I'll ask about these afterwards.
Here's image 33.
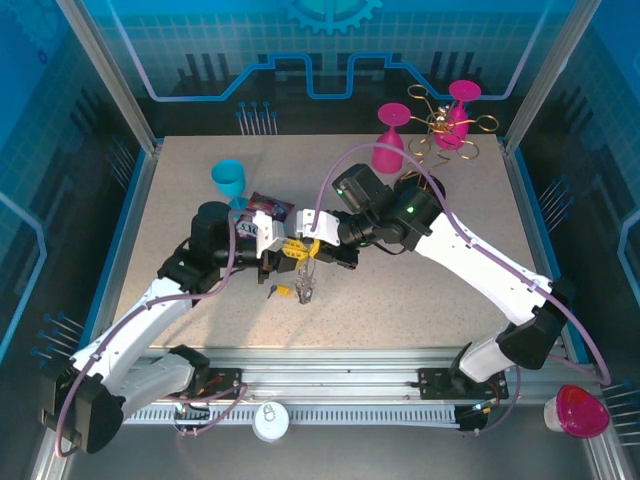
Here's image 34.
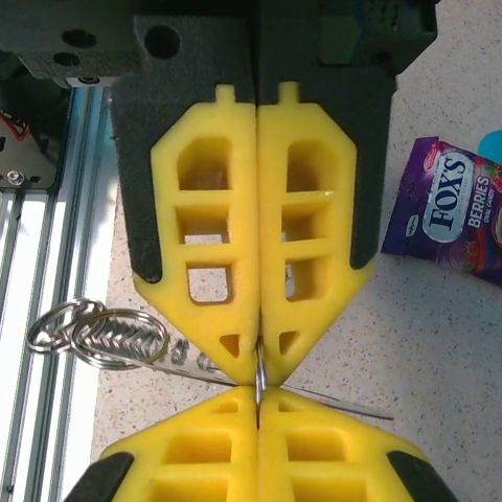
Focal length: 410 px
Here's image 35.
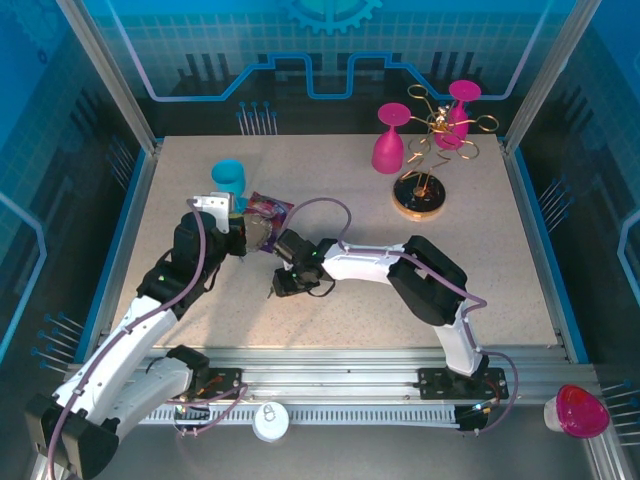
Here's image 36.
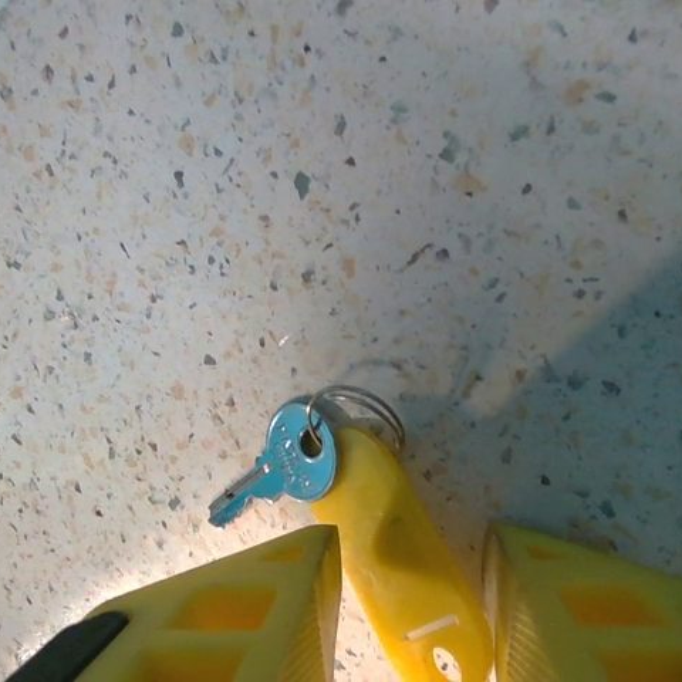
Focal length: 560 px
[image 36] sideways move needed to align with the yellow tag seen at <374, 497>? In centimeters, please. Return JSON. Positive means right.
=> {"right_cm": -0.6}
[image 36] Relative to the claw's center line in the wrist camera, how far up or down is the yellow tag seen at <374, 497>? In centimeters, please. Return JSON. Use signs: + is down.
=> {"down_cm": -0.8}
